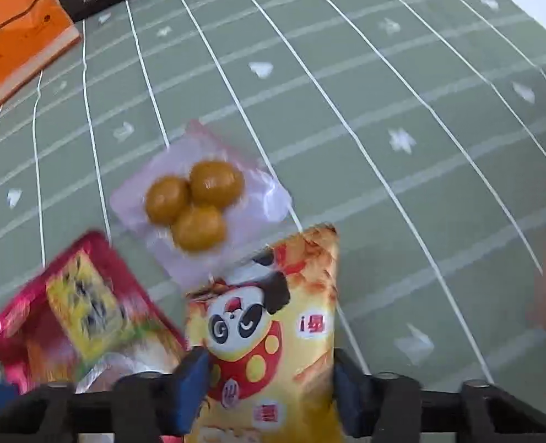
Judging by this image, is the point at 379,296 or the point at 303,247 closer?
the point at 303,247

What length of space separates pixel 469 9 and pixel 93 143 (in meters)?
0.304

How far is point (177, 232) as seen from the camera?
0.210 m

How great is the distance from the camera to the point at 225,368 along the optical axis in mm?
118

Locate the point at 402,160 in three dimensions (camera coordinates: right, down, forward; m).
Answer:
(0.070, -0.034, 0.215)

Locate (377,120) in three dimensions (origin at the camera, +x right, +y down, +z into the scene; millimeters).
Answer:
(60, -59, 230)

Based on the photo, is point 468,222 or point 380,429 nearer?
point 380,429

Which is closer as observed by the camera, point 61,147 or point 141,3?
point 61,147

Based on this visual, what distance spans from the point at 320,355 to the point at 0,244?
24.8 cm

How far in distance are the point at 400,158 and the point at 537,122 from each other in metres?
0.097

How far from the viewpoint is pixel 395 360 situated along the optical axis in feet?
0.552

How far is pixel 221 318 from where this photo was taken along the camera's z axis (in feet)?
0.414

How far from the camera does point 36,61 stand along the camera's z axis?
313 mm

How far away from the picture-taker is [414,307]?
0.582 feet

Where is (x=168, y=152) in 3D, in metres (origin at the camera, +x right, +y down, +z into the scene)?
(-0.064, -0.044, 0.248)

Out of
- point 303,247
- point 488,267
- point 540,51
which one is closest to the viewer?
point 303,247

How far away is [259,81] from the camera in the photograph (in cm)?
26.2

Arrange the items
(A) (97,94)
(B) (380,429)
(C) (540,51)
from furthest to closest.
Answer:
(A) (97,94) > (C) (540,51) > (B) (380,429)

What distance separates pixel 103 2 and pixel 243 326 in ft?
1.237

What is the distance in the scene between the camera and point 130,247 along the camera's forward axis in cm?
22.1

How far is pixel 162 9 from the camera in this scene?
0.335 metres

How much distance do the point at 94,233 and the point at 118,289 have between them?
45 mm

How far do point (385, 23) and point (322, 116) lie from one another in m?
0.105
